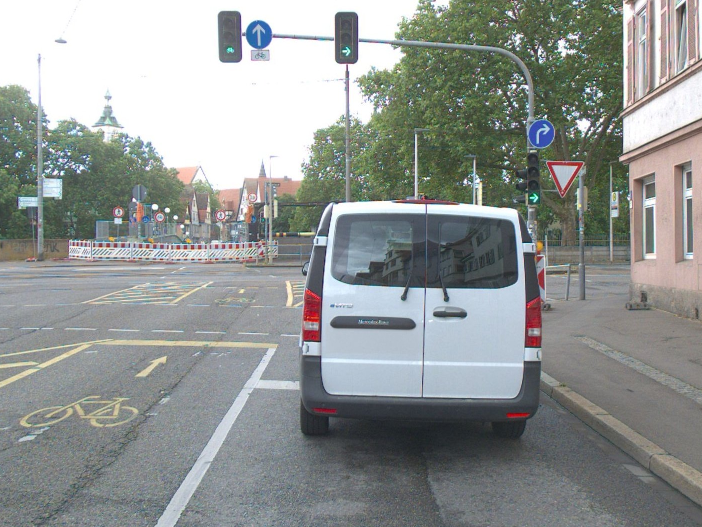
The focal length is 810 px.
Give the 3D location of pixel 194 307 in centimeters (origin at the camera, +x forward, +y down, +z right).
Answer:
(1759, 90, -337)

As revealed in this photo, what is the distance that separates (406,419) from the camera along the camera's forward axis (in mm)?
5760

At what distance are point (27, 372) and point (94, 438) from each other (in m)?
3.29

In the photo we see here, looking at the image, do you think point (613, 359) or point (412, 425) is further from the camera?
point (613, 359)

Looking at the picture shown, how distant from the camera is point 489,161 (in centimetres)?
4867

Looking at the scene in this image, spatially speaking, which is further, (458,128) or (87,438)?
(458,128)

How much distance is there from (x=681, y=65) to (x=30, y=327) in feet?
42.8

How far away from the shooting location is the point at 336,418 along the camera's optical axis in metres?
5.76

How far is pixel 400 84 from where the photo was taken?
4402 cm

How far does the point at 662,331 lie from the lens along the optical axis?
43.8ft

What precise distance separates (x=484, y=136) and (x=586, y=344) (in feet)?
104

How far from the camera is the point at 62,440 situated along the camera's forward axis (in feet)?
21.1

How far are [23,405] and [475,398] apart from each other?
4.45m

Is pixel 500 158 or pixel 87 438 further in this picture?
pixel 500 158

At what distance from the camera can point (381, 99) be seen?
44.1m

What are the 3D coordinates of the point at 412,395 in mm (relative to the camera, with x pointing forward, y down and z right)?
(5793, 900, 447)

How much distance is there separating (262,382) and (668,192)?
10.9 m

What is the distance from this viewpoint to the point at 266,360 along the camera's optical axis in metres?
10.7

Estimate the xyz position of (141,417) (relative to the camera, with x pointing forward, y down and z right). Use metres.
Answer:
(7.30, 1.31, -1.86)

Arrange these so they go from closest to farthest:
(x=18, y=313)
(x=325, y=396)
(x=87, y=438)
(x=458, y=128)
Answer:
(x=325, y=396)
(x=87, y=438)
(x=18, y=313)
(x=458, y=128)

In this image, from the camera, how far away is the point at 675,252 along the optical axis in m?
16.1

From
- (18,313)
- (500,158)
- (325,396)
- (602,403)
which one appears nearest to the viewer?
(325,396)

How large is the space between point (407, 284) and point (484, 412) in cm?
102
